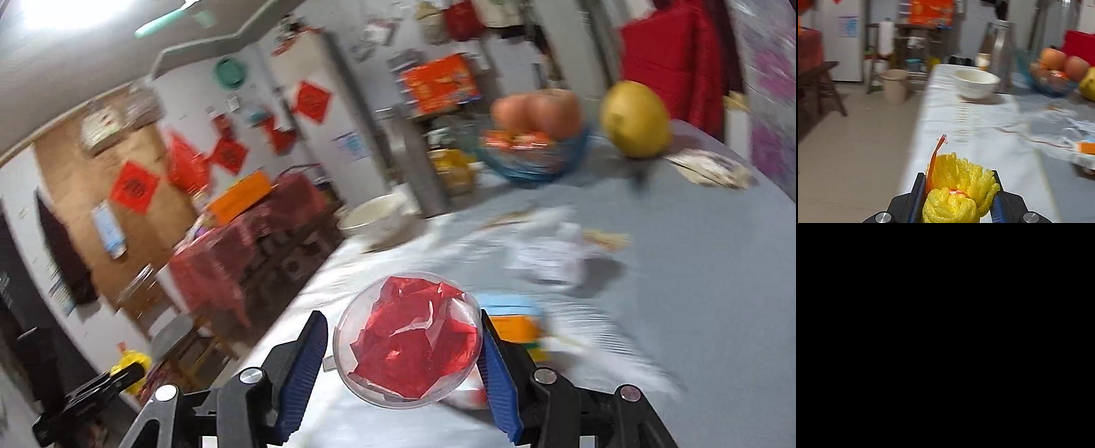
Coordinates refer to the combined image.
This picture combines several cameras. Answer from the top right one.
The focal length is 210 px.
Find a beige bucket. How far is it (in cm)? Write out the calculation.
Location: (896, 86)
Edges: (883, 88), (909, 84)
Size in the image = √((909 - 883)² + (88 - 84)²) = 26 px
True size ≈ 25.3 cm
Depth = focal length · true size / size in the image = 210 · 25.3 / 26 = 204.3 cm
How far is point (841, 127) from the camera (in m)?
1.535
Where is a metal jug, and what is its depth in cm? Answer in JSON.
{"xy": [1002, 54], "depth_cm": 55.5}
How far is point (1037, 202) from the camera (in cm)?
26.7
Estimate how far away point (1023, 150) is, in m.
0.372
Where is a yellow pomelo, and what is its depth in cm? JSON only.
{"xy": [1094, 84], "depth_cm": 63.9}
